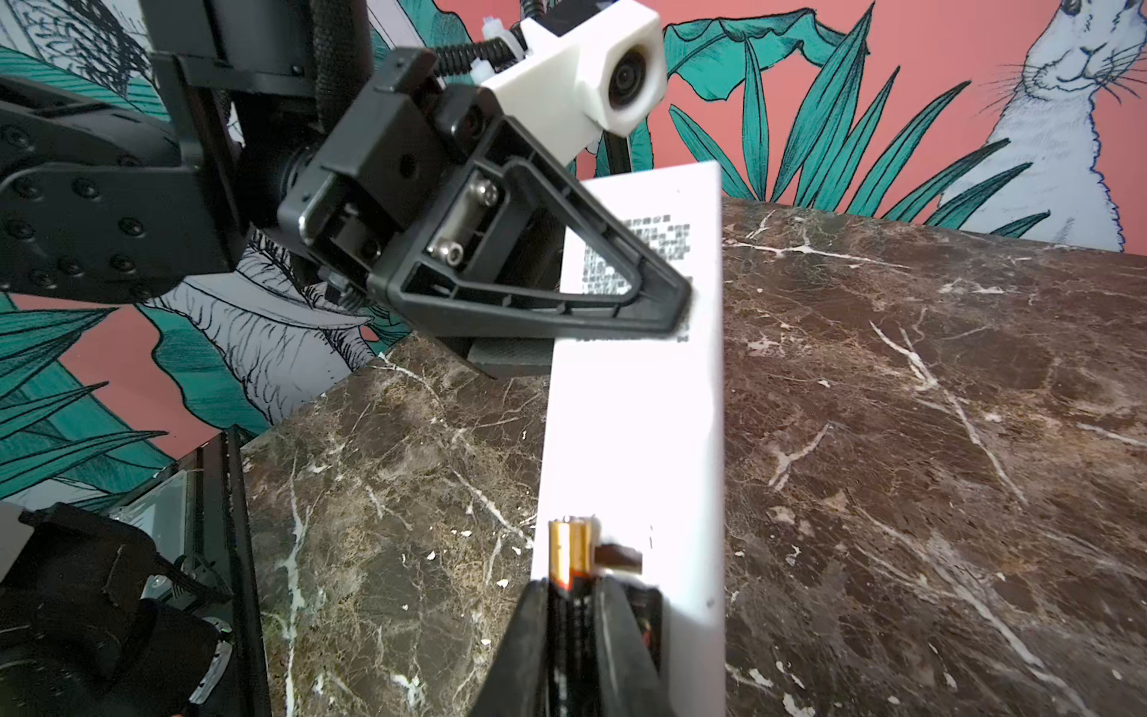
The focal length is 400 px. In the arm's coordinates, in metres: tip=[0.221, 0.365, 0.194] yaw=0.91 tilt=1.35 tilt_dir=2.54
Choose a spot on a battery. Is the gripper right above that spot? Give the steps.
Battery: pixel (569, 554)
Where the gripper would land: (564, 602)
Offset right in the image: about 0.005 m
Offset up in the image: about 0.002 m
Image right, in the arm's axes = (cos(yaw), sin(yaw)) = (cos(0.91), sin(0.91)) = (0.614, 0.790)
Image up, in the arm's axes = (-sin(yaw), cos(yaw)) = (-0.790, 0.614)
Move = offset right * image right + offset up * image up = 0.005 * (0.614, 0.790) + 0.002 * (-0.790, 0.614) = (0.001, 0.005) m
Goal = tip + move = (0.221, 0.365) + (0.001, 0.005) = (0.222, 0.370) m
Length of the move = sqrt(0.001^2 + 0.005^2) = 0.005 m
Lined up (within 0.02 m)? 0.005 < 0.02, so yes
